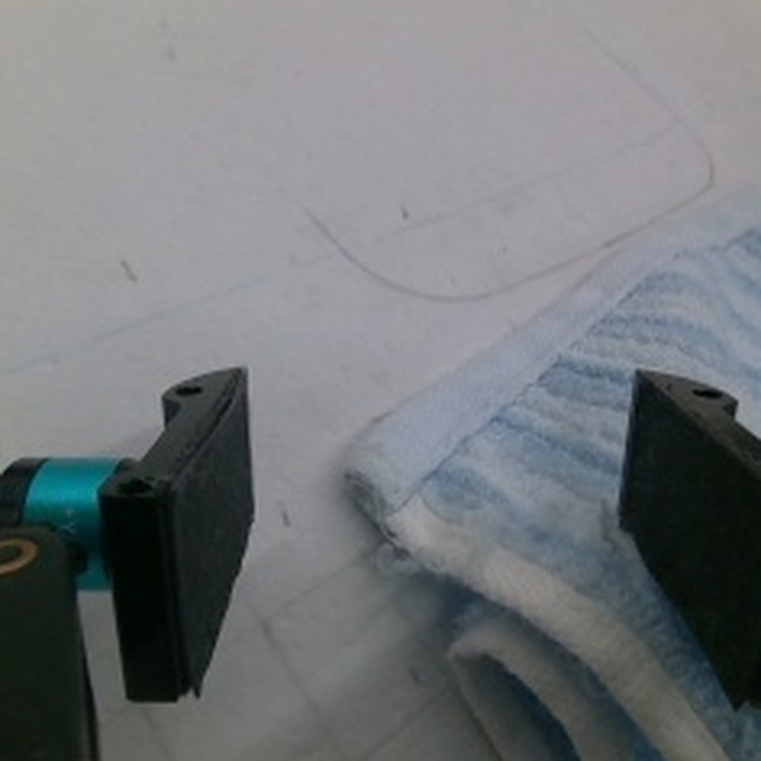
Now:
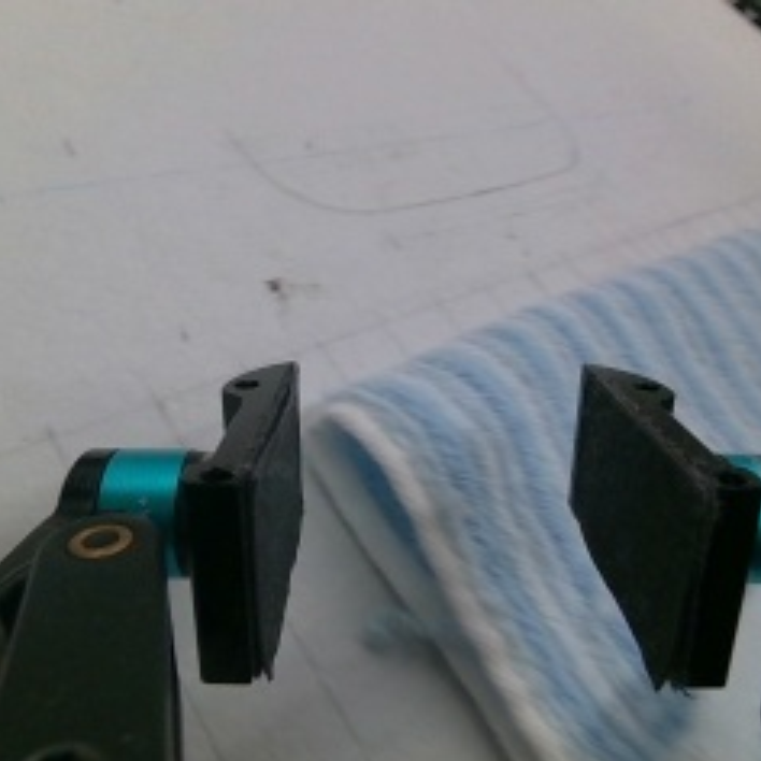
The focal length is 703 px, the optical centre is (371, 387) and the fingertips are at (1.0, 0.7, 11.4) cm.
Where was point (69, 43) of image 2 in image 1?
[118, 124]
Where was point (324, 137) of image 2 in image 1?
[421, 198]
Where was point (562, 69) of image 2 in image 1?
[680, 53]
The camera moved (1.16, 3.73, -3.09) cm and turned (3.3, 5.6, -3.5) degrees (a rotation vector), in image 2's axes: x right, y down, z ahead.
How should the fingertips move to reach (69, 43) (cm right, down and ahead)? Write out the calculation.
In image 1: (118, 124)
Lens distortion: small
Without the rotation = (118, 124) rotated by (-3.3, -5.6, 3.5) degrees = (60, 143)
Shift in y = 143 - 43 = 100 px
Pixels from centre = 143 - 387 = -244 px
Depth = (focal length * move down - pixels from centre * move ahead) / shift = (703 * 3.73 - (-244) * (-3.09)) / 100 = (2622.19 - 753.96) / 100 = 1868.23 / 100 = 18.7 cm
Right of the camera = (x - centre x) * depth / focal length = (69 - 371) * 18.7 / 703 = -8.0 cm
Down from the camera = (y - centre y) * depth / focal length = (43 - 387) * 18.7 / 703 = -9.2 cm
Offset = (right, down, depth) - fingertips = (-8.0, -9.2, 18.7) - (1.0, 0.7, 11.4) = (-9.0, -9.9, 7.3) cm
Between the fingers? no
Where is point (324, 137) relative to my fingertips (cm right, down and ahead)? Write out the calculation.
In image 1: (421, 198)
Lens distortion: small
Without the rotation = (421, 198) rotated by (-3.3, -5.6, 3.5) degrees = (362, 243)
Shift in y = 243 - 137 = 106 px
Pixels from centre = 243 - 387 = -144 px
Depth = (focal length * move down - pixels from centre * move ahead) / shift = (703 * 3.73 - (-144) * (-3.09)) / 106 = (2622.19 - 444.96) / 106 = 2177.23 / 106 = 20.5 cm
Right of the camera = (x - centre x) * depth / focal length = (324 - 371) * 20.5 / 703 = -1.4 cm
Down from the camera = (y - centre y) * depth / focal length = (137 - 387) * 20.5 / 703 = -7.3 cm
Offset = (right, down, depth) - fingertips = (-1.4, -7.3, 20.5) - (1.0, 0.7, 11.4) = (-2.4, -8.0, 9.1) cm
Between the fingers? no
